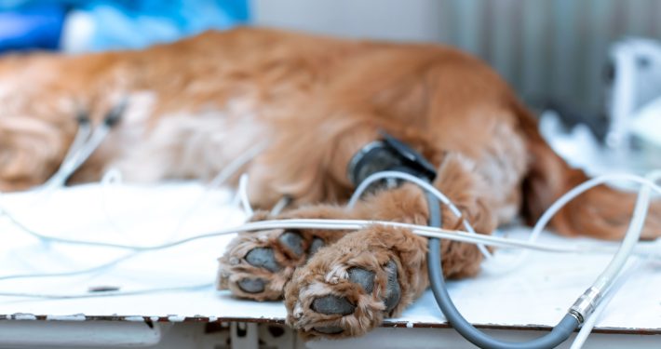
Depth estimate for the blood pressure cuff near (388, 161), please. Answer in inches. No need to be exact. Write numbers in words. thirty inches
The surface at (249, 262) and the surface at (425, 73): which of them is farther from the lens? the surface at (425, 73)
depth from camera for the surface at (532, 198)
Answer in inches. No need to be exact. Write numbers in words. thirty-four inches
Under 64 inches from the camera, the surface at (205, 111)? yes
